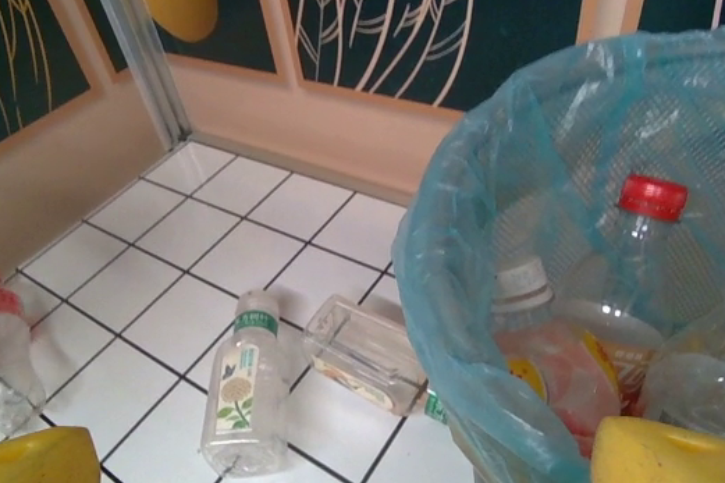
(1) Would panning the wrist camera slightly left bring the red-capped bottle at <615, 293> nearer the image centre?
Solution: no
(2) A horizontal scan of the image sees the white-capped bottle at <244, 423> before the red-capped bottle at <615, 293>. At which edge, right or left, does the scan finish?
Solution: right
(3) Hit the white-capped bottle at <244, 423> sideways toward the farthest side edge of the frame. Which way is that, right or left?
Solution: right
